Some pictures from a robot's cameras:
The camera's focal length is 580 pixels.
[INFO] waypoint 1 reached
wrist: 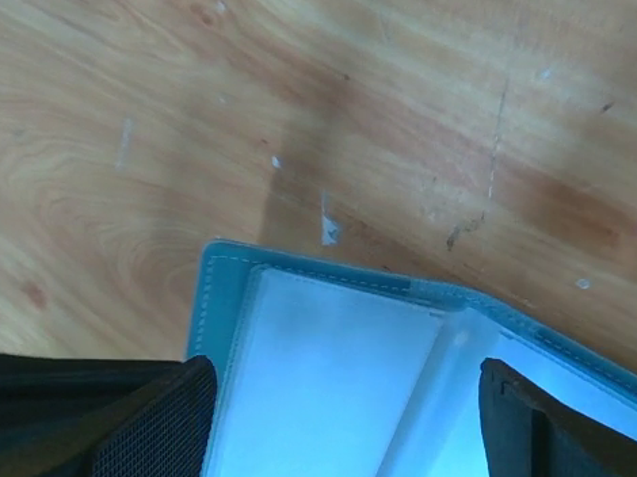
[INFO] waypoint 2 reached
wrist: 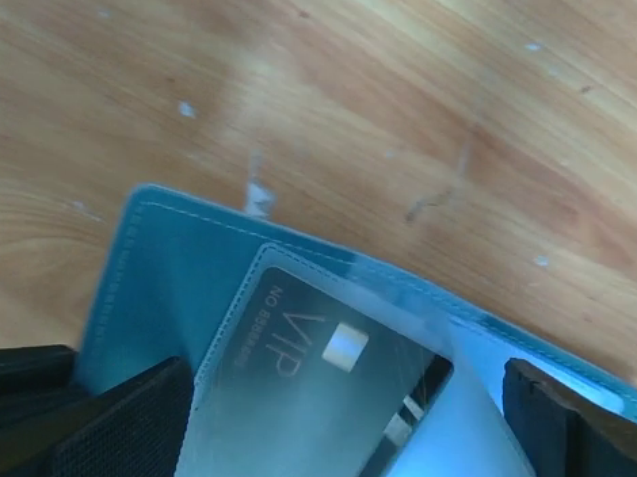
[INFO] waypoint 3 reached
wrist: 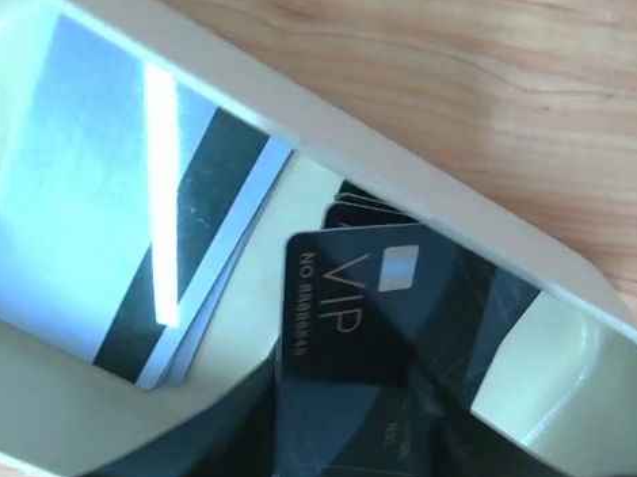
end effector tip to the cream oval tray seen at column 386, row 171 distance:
6 cm.
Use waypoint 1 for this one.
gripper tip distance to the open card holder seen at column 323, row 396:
3 cm.
